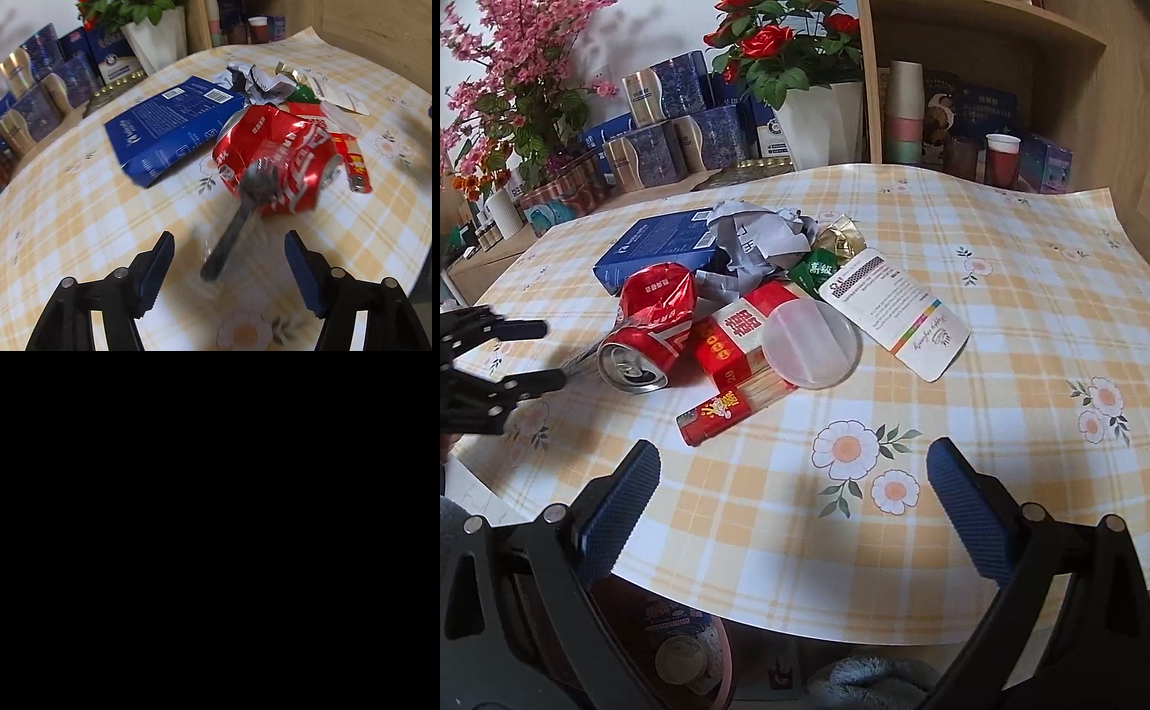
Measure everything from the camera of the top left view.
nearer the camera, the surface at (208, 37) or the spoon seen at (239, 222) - the spoon seen at (239, 222)
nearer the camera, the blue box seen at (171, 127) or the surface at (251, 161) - the surface at (251, 161)
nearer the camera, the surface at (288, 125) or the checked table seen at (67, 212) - the surface at (288, 125)
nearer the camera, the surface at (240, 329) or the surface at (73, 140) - the surface at (240, 329)
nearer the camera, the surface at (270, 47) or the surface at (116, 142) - the surface at (116, 142)
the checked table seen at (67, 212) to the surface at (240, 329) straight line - 235 mm
